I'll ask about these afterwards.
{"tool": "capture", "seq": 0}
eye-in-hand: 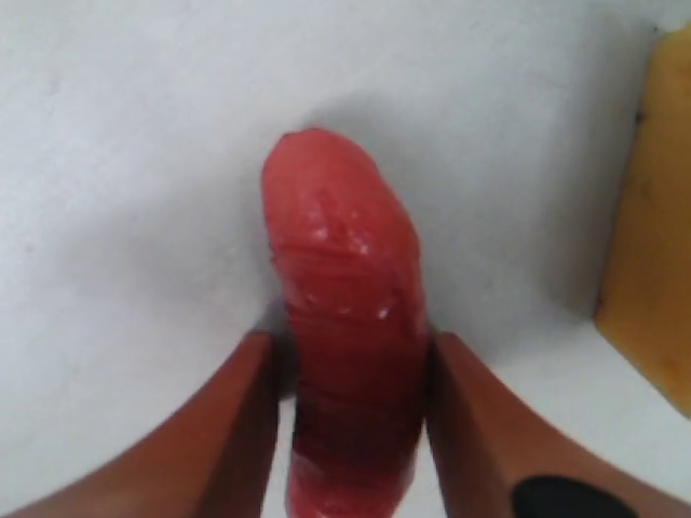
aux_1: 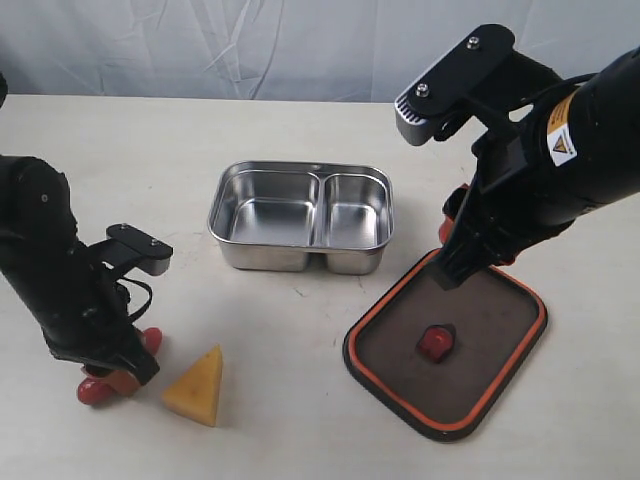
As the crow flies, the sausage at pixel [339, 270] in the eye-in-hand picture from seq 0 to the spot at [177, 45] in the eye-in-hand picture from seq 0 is 48 millimeters.
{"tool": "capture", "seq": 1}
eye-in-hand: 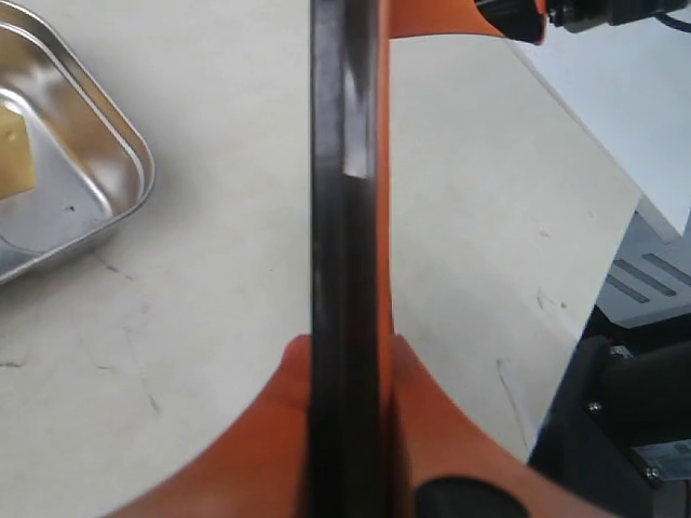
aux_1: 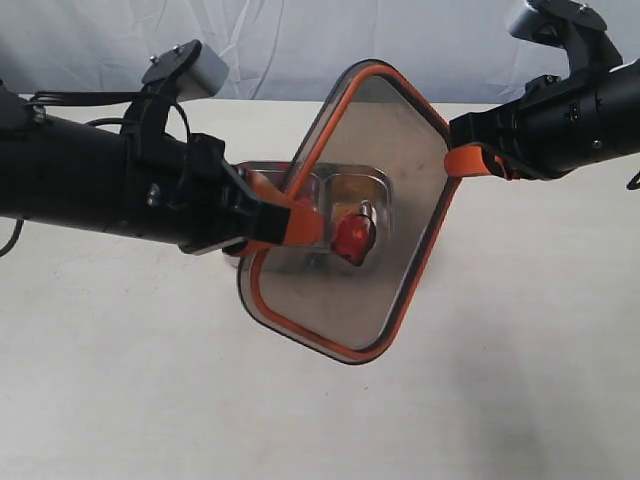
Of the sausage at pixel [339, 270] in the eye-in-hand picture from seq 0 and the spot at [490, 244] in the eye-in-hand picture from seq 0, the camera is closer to the sausage at pixel [339, 270] in the eye-in-hand picture from seq 0.
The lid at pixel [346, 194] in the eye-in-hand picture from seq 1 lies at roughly 80 millimeters from the camera.
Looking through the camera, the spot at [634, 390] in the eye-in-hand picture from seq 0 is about 137 millimeters away.
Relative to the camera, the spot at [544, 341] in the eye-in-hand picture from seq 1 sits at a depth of 484 millimeters.
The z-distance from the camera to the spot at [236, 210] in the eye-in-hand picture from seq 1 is 381 millimeters.
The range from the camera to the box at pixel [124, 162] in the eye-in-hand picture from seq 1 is 310 millimeters.
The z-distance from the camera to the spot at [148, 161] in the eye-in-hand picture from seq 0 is 99 millimeters.
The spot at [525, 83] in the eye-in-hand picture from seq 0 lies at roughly 103 millimeters from the camera.
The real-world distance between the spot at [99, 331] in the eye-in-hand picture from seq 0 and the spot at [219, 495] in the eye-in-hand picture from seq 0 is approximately 55 millimeters.
